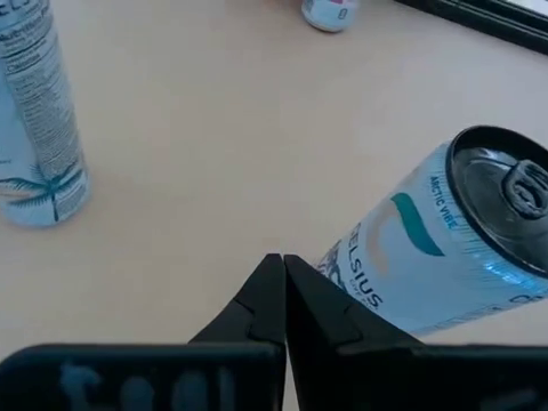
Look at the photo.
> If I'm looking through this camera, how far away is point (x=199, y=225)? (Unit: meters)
It's 0.260 meters away.
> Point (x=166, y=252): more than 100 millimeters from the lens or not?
yes
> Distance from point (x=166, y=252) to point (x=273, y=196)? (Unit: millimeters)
I get 95 millimeters.
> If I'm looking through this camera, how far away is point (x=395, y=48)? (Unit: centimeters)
Roughly 45.4 centimeters from the viewpoint.
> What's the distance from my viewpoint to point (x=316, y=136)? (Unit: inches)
13.4 inches or so.
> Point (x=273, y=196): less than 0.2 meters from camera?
no
